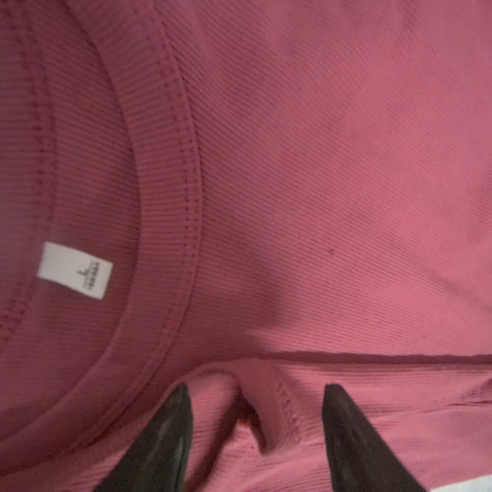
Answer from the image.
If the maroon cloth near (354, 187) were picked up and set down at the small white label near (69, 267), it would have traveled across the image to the left.
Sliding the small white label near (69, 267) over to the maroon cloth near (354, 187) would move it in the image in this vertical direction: up.
